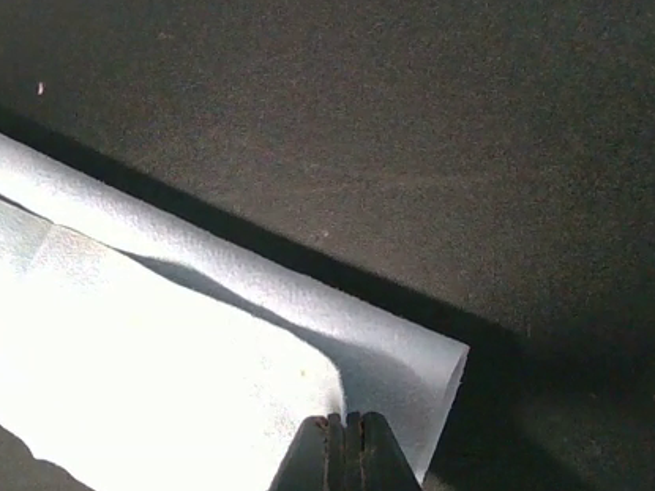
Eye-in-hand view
So how far away from us is the spot at pixel (x=643, y=359) in this picture?
Answer:
0.094 m
So how far away from us is the spot at pixel (x=243, y=386) in this picture?
Answer:
0.113 m
So how far away from us is the spot at pixel (x=412, y=141) in this picture?
Answer:
0.106 m
So how far away from us is the spot at pixel (x=22, y=160) in this picture?
Answer:
0.133 m
So how far away from us is the spot at pixel (x=466, y=131) in this picture?
Answer:
0.102 m
So how far away from us is the spot at pixel (x=60, y=198) in this picture?
Answer:
0.127 m
how far the spot at pixel (x=466, y=131) from the spot at pixel (x=412, y=141)
Answer:
0.009 m
